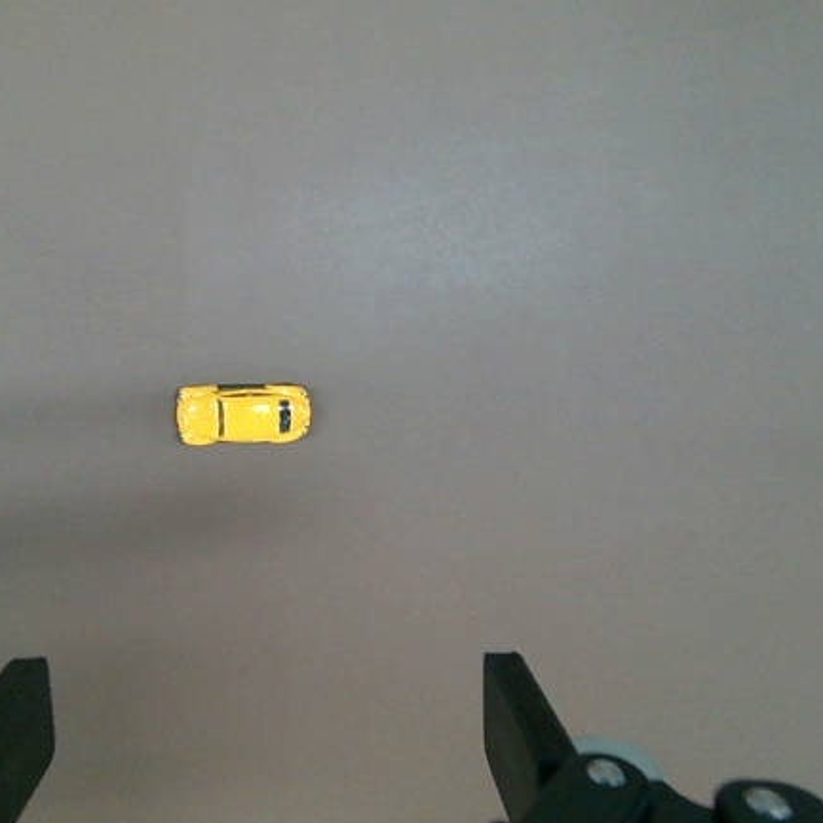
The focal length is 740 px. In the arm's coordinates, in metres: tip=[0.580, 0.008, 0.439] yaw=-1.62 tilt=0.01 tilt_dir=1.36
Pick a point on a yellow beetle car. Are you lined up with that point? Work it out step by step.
Yellow beetle car: at (257, 413)
Spot straight below the gripper: (305, 414)
Gap right in the image ≈ -0.035 m
Gap up in the image ≈ 0.003 m
Image right, in the arm's axes = (cos(yaw), sin(yaw)) = (cos(-1.62), sin(-1.62)) = (-0.049, -0.999)
Image up, in the arm's axes = (-sin(yaw), cos(yaw)) = (0.999, -0.049)
Move = gap right × image right + gap up × image up = -0.035 × (-0.049, -0.999) + 0.003 × (0.999, -0.049) = (0.005, 0.035) m
New position = tip + move = (0.580, 0.008) + (0.005, 0.035) = (0.585, 0.043) m
Length of the move = √(0.005² + 0.035²) = 0.035 m
Lined up (within 0.02 m)? 0.035 ≥ 0.02, so no
